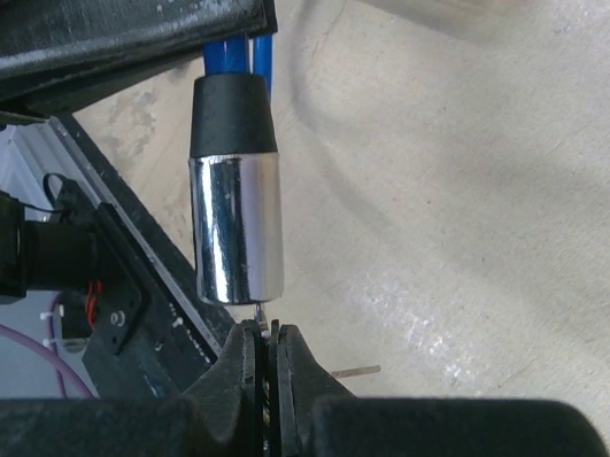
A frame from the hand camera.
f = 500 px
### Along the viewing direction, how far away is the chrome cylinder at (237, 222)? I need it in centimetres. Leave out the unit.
12.8

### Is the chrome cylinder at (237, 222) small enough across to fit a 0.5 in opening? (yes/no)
No.

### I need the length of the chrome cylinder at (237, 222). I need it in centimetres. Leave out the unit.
3.9

